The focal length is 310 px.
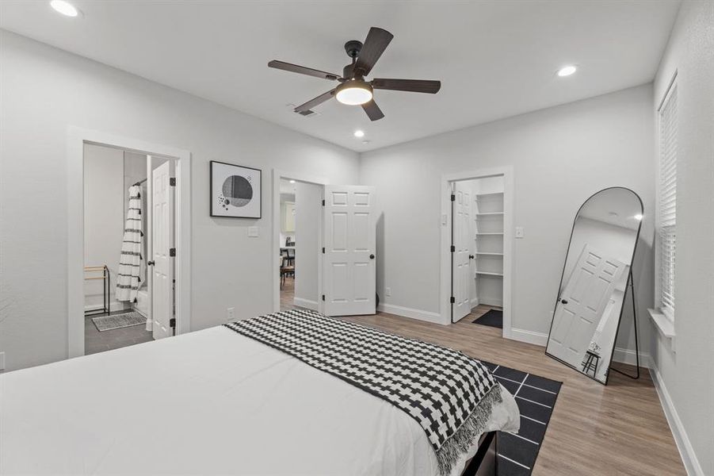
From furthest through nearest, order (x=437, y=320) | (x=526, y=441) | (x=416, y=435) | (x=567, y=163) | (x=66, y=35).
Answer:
(x=437, y=320) > (x=567, y=163) > (x=66, y=35) > (x=526, y=441) > (x=416, y=435)

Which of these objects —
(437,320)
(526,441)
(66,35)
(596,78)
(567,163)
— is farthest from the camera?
(437,320)

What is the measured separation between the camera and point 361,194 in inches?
192

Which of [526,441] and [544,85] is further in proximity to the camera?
[544,85]

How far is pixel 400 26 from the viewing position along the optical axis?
86.4 inches

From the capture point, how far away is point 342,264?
481cm

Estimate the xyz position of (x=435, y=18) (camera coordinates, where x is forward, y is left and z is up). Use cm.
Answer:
(211, -54, 150)

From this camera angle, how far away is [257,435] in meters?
0.95

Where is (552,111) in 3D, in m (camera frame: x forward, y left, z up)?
(3.50, -2.22, 1.43)

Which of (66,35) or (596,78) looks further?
(596,78)

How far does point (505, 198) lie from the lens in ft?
12.6

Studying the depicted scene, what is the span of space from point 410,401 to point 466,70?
276 centimetres

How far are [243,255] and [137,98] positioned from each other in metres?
1.85

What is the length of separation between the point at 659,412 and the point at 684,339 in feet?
2.79

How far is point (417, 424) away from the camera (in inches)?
41.4

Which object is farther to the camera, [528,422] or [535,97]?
[535,97]

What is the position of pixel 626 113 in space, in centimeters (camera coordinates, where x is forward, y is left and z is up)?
(308, -268, 123)

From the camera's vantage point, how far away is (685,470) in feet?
5.54

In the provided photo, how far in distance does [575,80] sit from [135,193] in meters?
5.87

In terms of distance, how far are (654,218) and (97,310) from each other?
7301 millimetres

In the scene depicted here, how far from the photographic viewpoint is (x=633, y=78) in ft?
9.38

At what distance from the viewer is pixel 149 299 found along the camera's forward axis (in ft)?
13.0

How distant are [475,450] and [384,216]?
13.2 ft
